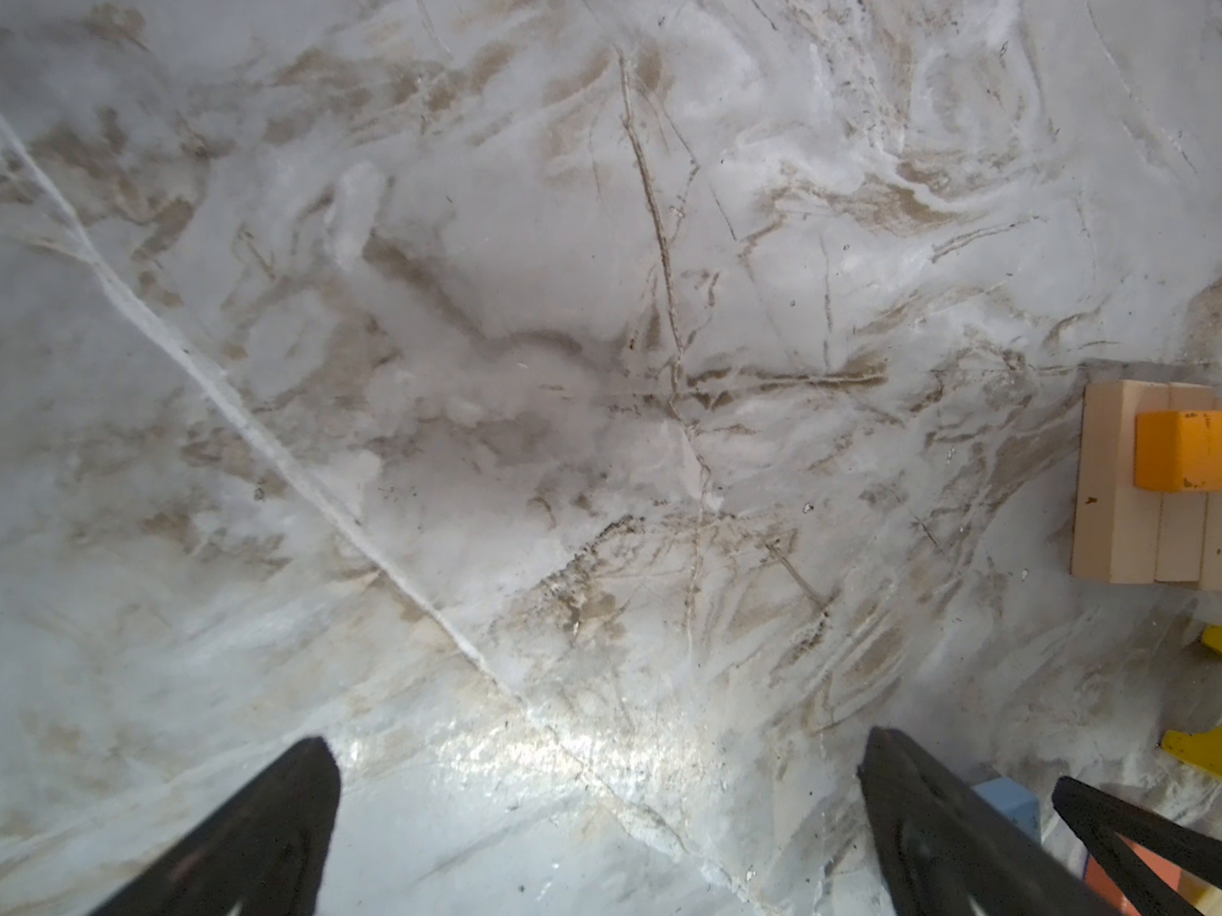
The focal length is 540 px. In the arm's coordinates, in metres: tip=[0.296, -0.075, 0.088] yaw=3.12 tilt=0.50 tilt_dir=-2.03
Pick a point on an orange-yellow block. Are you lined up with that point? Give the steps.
Orange-yellow block: at (1201, 451)
Going straight down, the gripper lands at: (539, 627)
Offset right in the picture ≈ 0.242 m
Offset up in the picture ≈ 0.053 m
Picture right, in the arm's axes = (cos(yaw), sin(yaw)) = (cos(3.12), sin(3.12)) = (-1.000, 0.022)
Picture up, in the arm's axes = (-sin(yaw), cos(yaw)) = (-0.022, -1.000)
Move = offset right × picture right + offset up × picture up = 0.242 × (-1.000, 0.022) + 0.053 × (-0.022, -1.000) = (-0.243, -0.048) m
Goal = tip + move = (0.296, -0.075) + (-0.243, -0.048) = (0.053, -0.123) m
Length of the move = √((-0.243)² + (-0.048)²) = 0.248 m
Lined up (within 0.02 m)? 0.248 ≥ 0.02, so no
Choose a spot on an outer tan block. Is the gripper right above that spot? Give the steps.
Outer tan block: at (1116, 521)
Going straight down, the gripper lands at: (539, 627)
Offset right in the picture ≈ 0.223 m
Offset up in the picture ≈ 0.028 m
Picture right, in the arm's axes = (cos(yaw), sin(yaw)) = (cos(3.12), sin(3.12)) = (-1.000, 0.022)
Picture up, in the arm's axes = (-sin(yaw), cos(yaw)) = (-0.022, -1.000)
Move = offset right × picture right + offset up × picture up = 0.223 × (-1.000, 0.022) + 0.028 × (-0.022, -1.000) = (-0.224, -0.023) m
Goal = tip + move = (0.296, -0.075) + (-0.224, -0.023) = (0.072, -0.098) m
Length of the move = √((-0.224)² + (-0.023)²) = 0.225 m
Lined up (within 0.02 m)? 0.225 ≥ 0.02, so no
